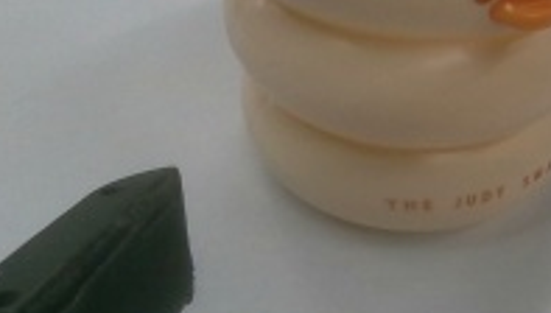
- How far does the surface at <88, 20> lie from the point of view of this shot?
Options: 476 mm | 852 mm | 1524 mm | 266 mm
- 266 mm
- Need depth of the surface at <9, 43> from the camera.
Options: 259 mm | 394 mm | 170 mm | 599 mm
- 259 mm
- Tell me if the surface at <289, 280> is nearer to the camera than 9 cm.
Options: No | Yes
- No
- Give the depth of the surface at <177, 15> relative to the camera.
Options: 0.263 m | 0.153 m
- 0.263 m
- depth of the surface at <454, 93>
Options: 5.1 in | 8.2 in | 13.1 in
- 5.1 in
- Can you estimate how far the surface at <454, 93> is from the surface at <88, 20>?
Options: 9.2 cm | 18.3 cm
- 18.3 cm
